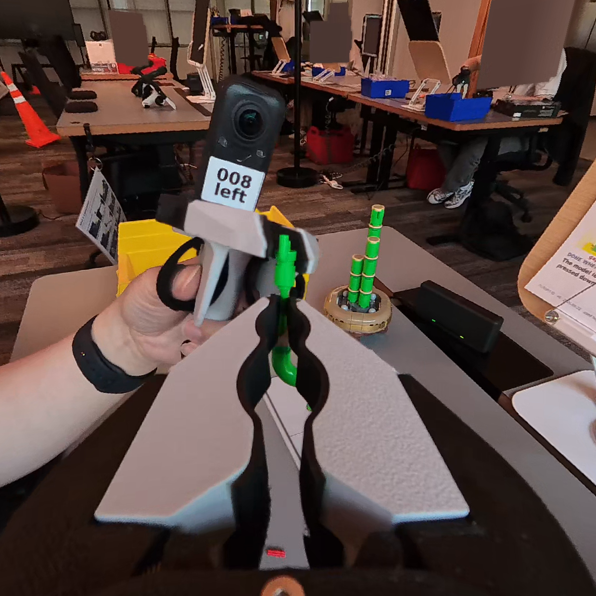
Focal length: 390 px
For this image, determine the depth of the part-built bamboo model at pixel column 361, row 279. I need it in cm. 54.5 centimeters
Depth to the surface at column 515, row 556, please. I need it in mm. 56 millimeters
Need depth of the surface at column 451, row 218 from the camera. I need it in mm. 2898 millimeters
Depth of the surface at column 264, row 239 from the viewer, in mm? 142 millimeters
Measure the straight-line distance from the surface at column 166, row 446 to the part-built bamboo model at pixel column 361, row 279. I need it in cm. 48.8 centimeters
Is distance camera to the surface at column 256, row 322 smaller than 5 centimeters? nope
